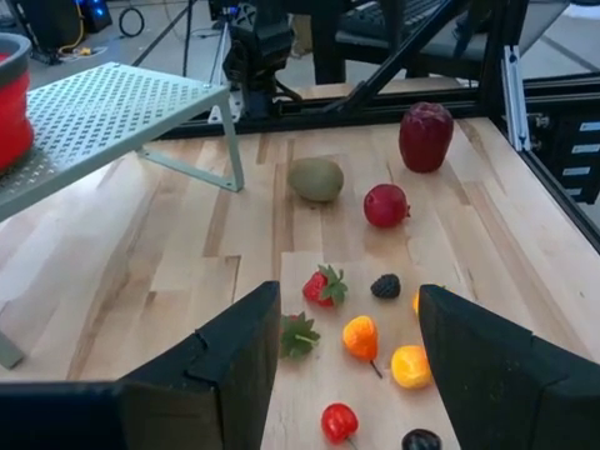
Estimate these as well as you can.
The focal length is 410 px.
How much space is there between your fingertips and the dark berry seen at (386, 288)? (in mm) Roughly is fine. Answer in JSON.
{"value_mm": 265}
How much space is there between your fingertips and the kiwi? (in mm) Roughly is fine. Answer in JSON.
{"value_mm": 372}
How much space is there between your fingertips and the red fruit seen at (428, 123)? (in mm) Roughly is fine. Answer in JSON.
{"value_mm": 421}
